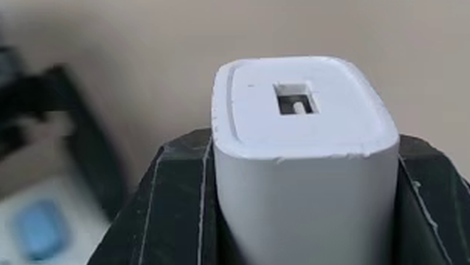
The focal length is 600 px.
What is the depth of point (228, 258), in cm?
7.1
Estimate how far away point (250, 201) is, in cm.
6.8
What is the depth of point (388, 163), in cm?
7.0
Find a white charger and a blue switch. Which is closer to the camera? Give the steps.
White charger: pixel (306, 139), depth ≈ 6.9 cm
Blue switch: pixel (40, 223), depth ≈ 18.6 cm
Compare the depths: 6.9 < 18.6
Closer: white charger
